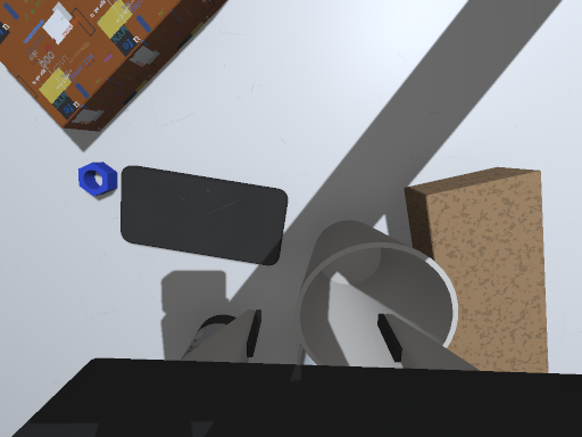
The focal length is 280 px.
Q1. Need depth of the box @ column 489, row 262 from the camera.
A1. About 0.207 meters

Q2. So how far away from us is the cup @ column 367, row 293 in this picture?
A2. About 0.244 meters

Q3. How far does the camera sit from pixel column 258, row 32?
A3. About 0.221 meters

